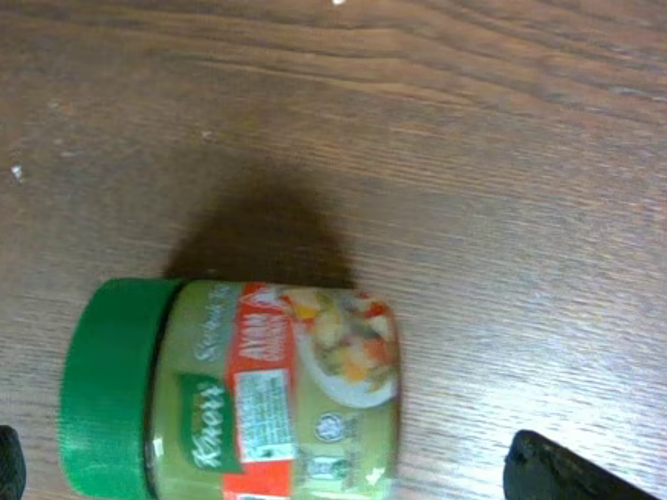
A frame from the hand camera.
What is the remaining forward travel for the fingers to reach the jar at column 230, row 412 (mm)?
approx. 25 millimetres
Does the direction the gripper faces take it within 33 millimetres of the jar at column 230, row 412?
yes
